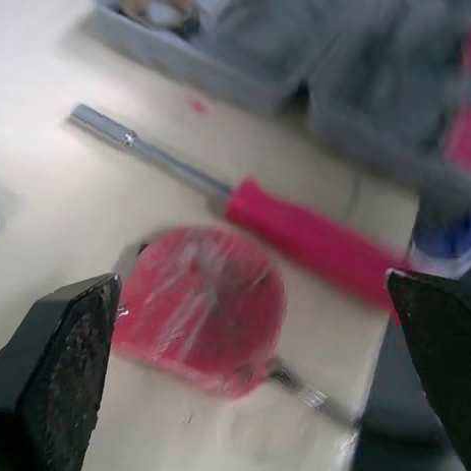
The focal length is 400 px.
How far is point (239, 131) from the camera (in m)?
0.197
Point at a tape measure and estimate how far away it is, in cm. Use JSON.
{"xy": [201, 308], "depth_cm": 13.6}
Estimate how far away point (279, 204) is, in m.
0.164
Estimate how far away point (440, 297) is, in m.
0.080
